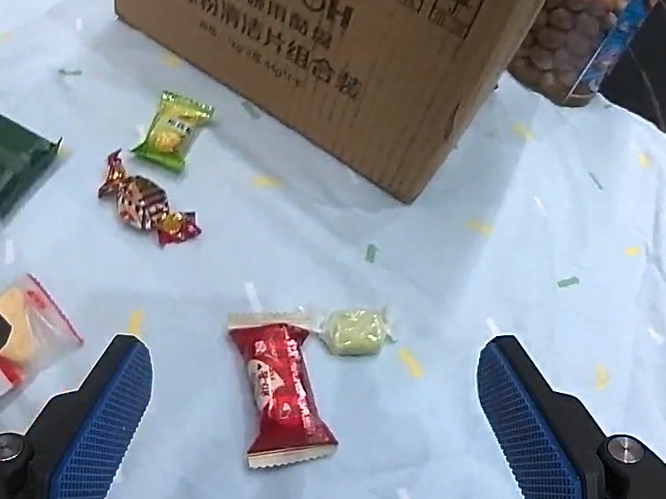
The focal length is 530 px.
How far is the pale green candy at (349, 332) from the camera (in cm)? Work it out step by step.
Actual size ≈ 2.9 cm
Opposite edges: (321, 332), (388, 332)
Size in the image = 388 − 321 = 67 px
Depth = focal length × actual size ÷ size in the image = 530 × 2.9 ÷ 67 = 22.9 cm
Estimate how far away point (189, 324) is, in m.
0.214
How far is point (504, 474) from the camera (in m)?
0.196
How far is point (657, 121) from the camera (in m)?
0.404
